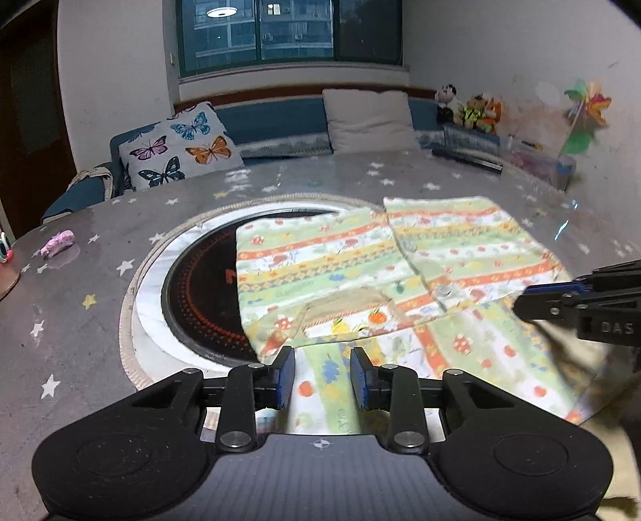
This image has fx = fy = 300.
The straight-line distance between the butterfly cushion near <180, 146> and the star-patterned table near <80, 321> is 56.6in.
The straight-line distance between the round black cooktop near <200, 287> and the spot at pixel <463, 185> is 16.9in.
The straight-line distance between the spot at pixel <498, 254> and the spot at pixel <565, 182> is 61.0in.
